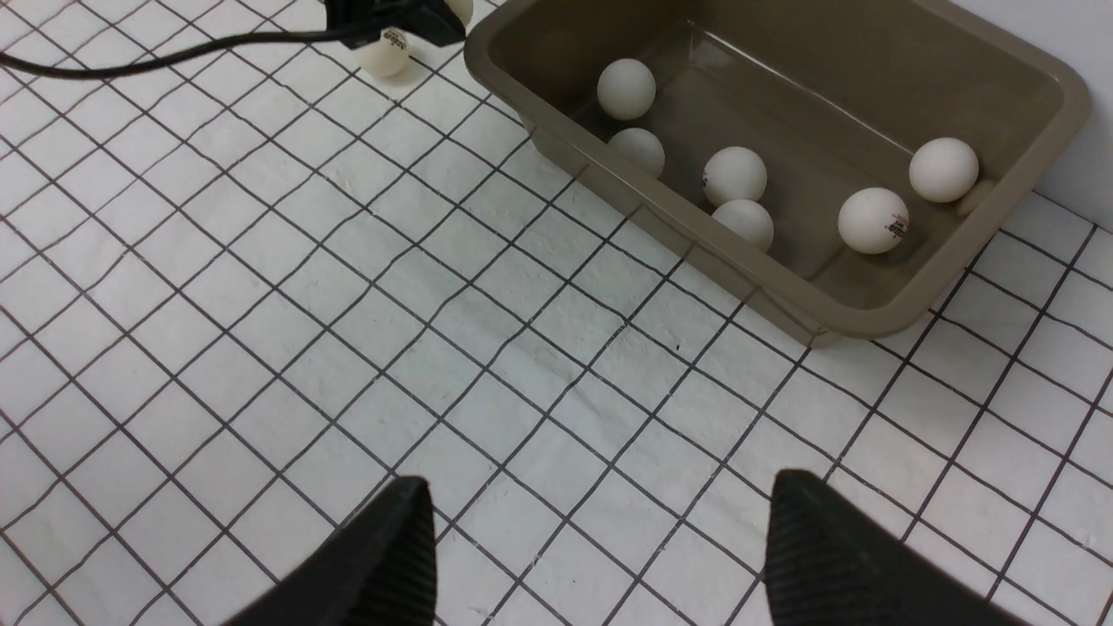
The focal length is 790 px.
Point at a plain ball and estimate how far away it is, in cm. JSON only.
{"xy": [944, 162], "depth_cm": 49.2}
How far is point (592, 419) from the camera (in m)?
0.454
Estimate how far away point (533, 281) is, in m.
0.497
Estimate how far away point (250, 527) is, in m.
0.431
